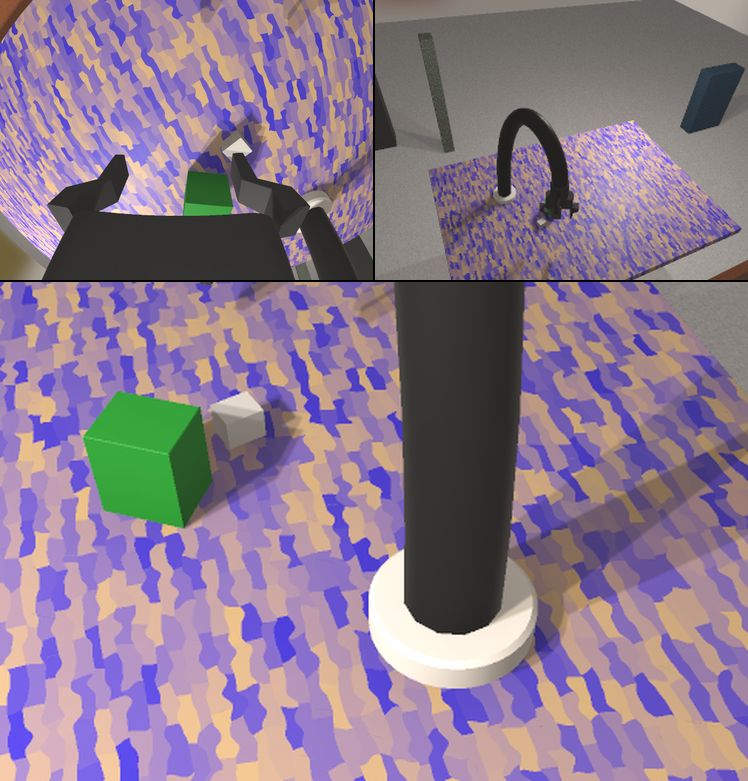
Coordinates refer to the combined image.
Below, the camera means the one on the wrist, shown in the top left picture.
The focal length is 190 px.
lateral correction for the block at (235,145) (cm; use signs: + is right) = 5.9
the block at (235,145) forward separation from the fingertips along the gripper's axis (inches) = 2.9
